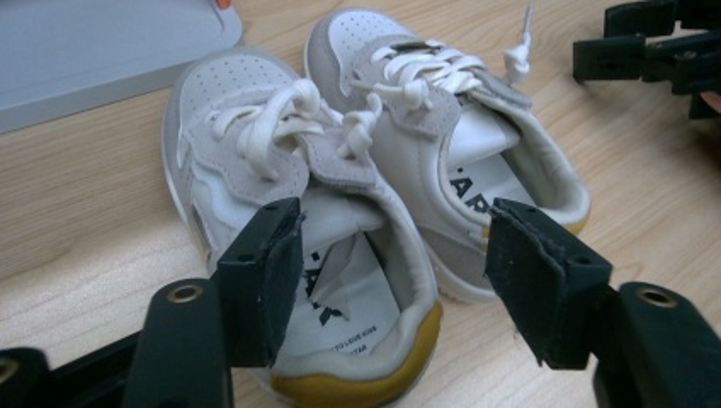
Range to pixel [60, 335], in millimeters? About 135 millimeters.
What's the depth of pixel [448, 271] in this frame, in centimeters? Maybe 14.1 centimeters.
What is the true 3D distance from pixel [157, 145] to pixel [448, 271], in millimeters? 143 millimeters or so.
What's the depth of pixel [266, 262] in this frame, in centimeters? Depth: 6.8 centimeters.
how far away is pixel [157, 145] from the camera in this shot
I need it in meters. Looks like 0.173 meters.
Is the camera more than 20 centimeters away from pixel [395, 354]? no
